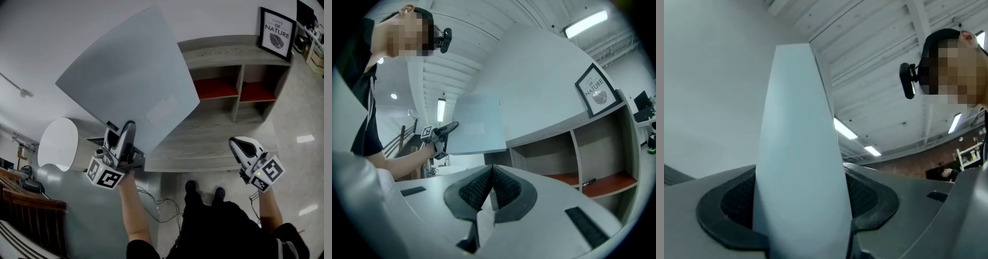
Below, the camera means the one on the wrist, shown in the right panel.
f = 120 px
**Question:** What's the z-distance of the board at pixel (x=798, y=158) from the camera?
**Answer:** around 0.10 metres

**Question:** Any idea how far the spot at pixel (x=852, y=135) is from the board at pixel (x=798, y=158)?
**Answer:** around 2.52 metres

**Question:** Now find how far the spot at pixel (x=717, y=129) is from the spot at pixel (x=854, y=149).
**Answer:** around 4.45 metres

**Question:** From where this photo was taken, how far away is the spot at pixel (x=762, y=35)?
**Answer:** around 0.58 metres

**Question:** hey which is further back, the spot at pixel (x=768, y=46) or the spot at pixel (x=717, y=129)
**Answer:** the spot at pixel (x=768, y=46)

